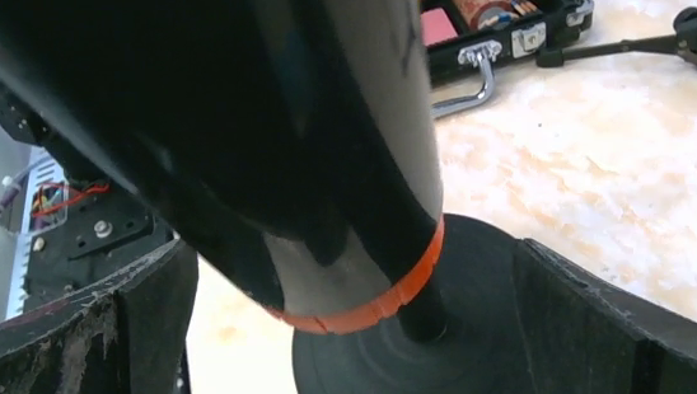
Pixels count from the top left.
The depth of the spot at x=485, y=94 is 17.1 inches.
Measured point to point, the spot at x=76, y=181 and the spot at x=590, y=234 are 16.2 inches apart.
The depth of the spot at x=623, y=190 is 14.2 inches.
